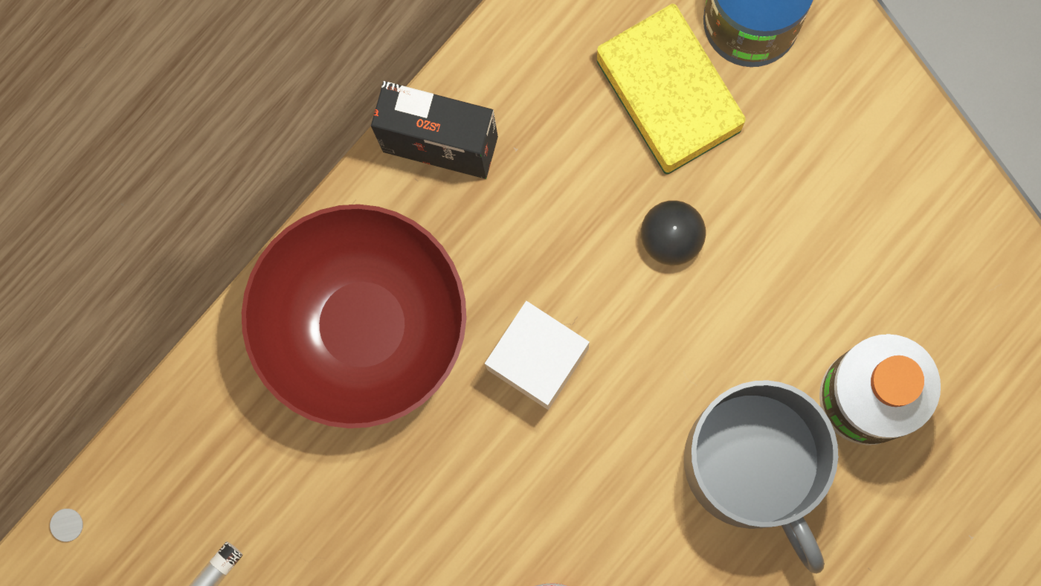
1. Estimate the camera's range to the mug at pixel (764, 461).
Roughly 4.4 ft
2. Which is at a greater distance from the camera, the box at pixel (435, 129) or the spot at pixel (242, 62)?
The spot at pixel (242, 62)
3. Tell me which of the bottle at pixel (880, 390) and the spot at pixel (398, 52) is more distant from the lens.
The spot at pixel (398, 52)
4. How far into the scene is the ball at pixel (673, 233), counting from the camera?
Roughly 4.3 ft
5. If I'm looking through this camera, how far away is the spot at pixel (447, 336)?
Roughly 4.3 ft
